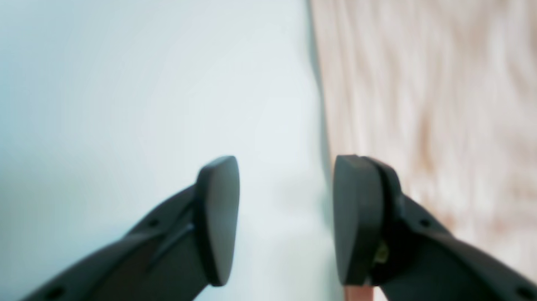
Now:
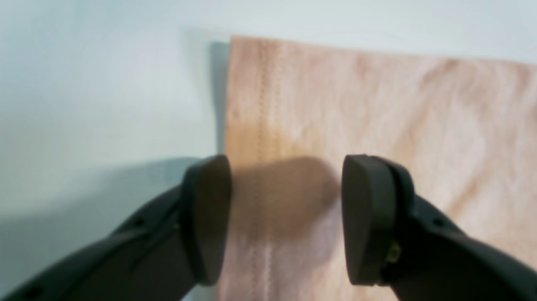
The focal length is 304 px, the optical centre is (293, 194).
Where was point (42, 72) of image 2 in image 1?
out of view
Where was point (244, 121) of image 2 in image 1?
out of view
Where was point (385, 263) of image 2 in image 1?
on the gripper
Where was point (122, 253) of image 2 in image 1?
on the gripper
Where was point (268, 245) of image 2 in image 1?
out of view
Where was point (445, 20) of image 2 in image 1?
out of view
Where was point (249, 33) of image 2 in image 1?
out of view
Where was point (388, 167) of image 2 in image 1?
on the gripper
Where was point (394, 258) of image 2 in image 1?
on the gripper
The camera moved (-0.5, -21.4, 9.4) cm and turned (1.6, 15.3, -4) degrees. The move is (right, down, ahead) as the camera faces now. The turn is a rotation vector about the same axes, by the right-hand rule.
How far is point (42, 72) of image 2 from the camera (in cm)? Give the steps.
In image 1: out of view, so can't triangulate
Depth by eye ≈ 12.5 cm
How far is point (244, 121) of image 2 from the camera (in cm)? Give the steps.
In image 1: out of view, so can't triangulate
Depth by eye ≈ 12.9 cm
